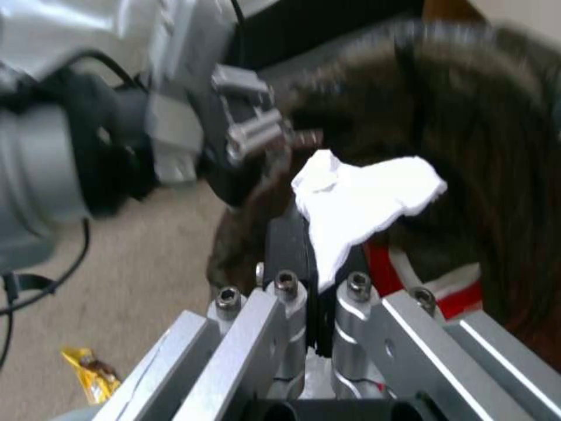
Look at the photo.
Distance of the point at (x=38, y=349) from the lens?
0.736 meters
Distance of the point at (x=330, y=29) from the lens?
0.612 meters
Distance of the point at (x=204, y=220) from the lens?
0.814 meters
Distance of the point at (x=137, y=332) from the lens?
0.711 meters
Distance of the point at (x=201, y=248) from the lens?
0.773 meters
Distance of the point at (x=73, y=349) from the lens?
0.729 meters
